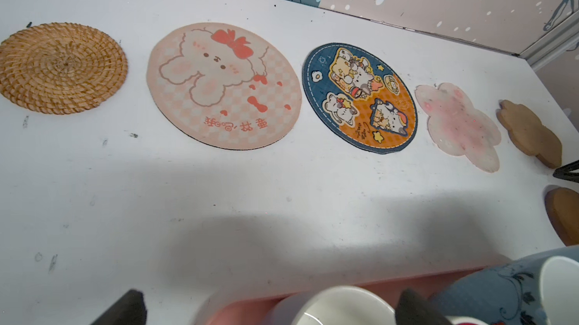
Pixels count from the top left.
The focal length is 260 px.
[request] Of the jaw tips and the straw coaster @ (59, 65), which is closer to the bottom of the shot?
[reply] the jaw tips
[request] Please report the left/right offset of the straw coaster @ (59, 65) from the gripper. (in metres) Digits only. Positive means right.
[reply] -0.200
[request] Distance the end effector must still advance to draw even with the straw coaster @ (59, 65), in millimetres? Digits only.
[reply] 195
